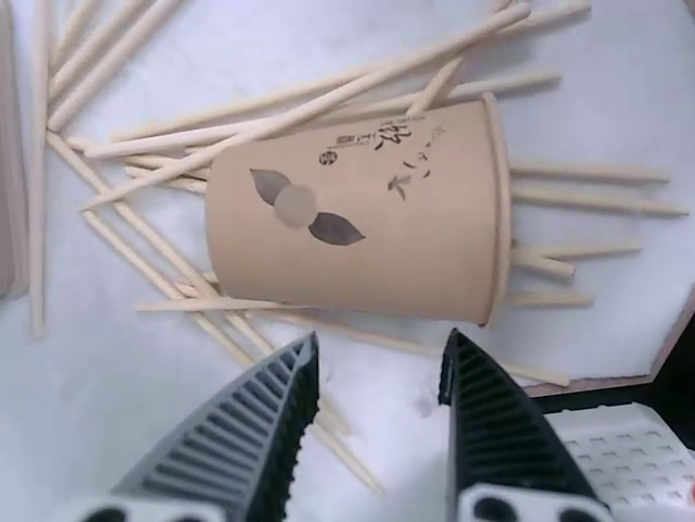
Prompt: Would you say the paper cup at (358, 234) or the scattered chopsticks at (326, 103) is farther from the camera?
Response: The scattered chopsticks is further away.

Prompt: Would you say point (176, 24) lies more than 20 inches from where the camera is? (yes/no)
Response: no

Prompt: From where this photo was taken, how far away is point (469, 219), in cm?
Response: I'd say 12.8 centimetres.

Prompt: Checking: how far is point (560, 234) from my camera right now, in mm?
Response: Roughly 205 millimetres.

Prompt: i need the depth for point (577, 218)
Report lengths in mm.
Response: Estimated at 202 millimetres.

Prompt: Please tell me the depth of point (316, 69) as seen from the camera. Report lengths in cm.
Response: The depth is 19.9 centimetres.

